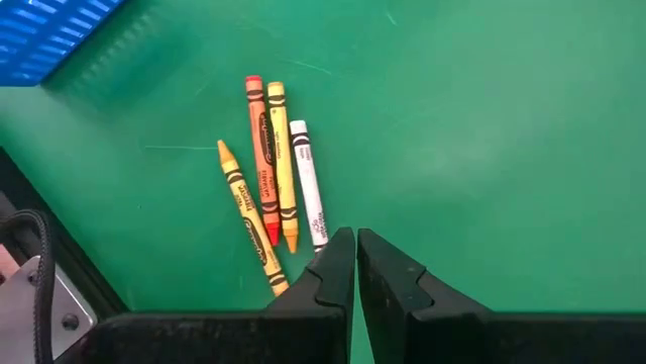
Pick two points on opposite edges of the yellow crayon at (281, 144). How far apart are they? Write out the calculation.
Real span ≈ 9.4 cm
Edge pixels: (275, 82), (292, 253)
Span in pixels = sqrt((292 - 275)^2 + (253 - 82)^2) = 172 px
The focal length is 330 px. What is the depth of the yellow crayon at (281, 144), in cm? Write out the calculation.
Depth = focal length * real span / span in pixels = 330 * 9.4 / 172 = 18.0 cm
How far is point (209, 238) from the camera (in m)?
0.191
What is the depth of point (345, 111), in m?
0.180
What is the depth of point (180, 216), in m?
0.191
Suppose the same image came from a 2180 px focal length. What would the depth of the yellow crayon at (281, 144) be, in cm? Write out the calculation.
Depth = focal length * real span / span in pixels = 2180 * 9.4 / 172 = 119.1 cm
